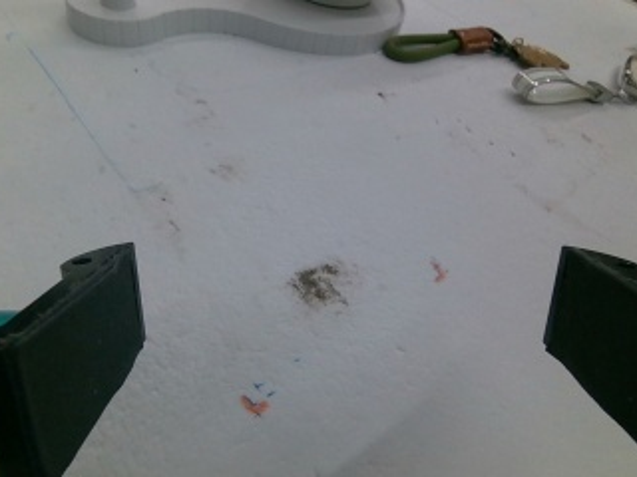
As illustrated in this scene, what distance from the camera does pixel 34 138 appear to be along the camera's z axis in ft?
0.62

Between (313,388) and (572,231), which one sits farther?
(572,231)

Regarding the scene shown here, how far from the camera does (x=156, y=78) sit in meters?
0.24

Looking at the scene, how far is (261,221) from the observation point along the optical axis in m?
0.19

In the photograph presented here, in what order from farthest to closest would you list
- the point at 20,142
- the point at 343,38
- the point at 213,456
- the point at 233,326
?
the point at 343,38, the point at 20,142, the point at 233,326, the point at 213,456

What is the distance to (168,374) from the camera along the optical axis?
0.14 metres

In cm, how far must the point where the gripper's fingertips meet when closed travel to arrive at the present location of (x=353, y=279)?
6.7

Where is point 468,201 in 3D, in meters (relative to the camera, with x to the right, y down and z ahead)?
(0.078, -0.019, 0.228)

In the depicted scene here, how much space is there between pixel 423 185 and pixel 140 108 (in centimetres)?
15.2

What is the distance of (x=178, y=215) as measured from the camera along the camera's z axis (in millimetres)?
180

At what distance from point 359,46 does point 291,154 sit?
130mm

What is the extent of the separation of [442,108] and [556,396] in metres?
0.19

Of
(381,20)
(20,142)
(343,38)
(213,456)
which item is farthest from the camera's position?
(381,20)

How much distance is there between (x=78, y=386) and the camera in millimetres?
68

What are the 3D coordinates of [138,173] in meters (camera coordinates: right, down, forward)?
(-0.081, -0.029, 0.190)

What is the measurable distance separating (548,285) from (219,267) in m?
0.15

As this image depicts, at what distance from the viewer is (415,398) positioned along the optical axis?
0.15 meters

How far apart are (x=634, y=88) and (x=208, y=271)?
0.37 metres

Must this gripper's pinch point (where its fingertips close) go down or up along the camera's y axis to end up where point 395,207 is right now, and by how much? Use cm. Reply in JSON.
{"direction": "up", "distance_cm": 2.2}

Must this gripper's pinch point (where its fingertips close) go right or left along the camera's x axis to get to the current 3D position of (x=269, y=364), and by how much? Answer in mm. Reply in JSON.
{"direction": "left", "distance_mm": 22}

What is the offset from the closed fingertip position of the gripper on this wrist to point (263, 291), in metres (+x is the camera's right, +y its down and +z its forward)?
(-0.026, 0.013, 0.052)

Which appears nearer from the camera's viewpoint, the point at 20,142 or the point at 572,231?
the point at 20,142

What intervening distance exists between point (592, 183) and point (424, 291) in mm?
155

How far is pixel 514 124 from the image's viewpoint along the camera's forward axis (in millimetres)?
292

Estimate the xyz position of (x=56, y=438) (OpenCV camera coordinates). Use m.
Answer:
(-0.039, 0.030, 0.062)

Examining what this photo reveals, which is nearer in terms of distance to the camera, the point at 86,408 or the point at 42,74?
the point at 86,408

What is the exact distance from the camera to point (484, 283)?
19.4 centimetres
